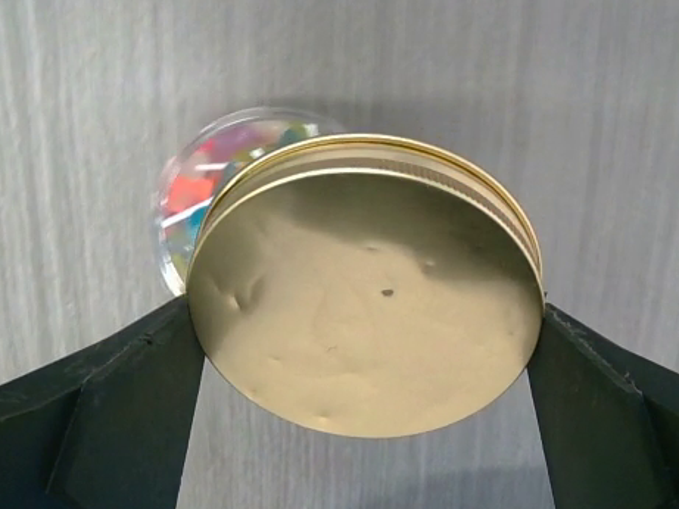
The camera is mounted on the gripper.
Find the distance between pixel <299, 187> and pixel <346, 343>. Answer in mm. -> ~39 mm
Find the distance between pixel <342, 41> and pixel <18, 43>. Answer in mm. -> ~124 mm
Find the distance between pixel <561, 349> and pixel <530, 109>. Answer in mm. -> ~165 mm
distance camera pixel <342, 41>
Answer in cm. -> ~23.7 cm
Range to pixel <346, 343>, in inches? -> ~5.2 in
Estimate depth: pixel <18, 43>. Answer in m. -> ~0.223 m
